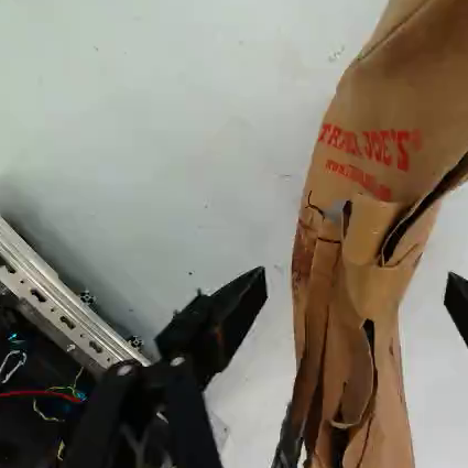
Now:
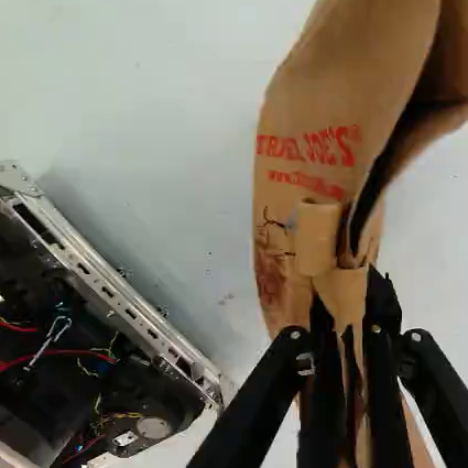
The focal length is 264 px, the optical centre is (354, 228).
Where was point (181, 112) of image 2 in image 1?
[151, 108]
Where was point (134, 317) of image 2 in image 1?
[100, 351]
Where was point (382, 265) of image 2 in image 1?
hidden
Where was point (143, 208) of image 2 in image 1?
[111, 221]
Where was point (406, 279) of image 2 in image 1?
[418, 299]
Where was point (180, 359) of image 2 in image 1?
hidden
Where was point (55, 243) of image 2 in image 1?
[4, 266]
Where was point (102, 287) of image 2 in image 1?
[61, 317]
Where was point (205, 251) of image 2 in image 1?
[185, 270]
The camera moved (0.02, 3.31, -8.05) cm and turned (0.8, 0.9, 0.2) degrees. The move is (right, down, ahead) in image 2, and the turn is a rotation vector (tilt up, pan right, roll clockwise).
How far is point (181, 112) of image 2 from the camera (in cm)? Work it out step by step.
In image 1: (151, 108)
Lens distortion: small
Without the rotation = (151, 108) rotated by (-0.8, -0.9, -0.2) degrees = (145, 112)
Shift in x = 145 − 181 = -36 px
Pixels from centre = 145 − 354 = -209 px
Depth = (focal length × move right − pixels from centre × move ahead) / shift = (264 × 0.02 − (-209) × (-8.05)) / (-36) = (5.28 − 1682.45) / (-36) = -1677.17 / (-36) = 46.6 cm
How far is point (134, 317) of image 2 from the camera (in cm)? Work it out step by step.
In image 1: (100, 351)
Lens distortion: too large to triangulate
Depth by eye ≈ 45.2 cm
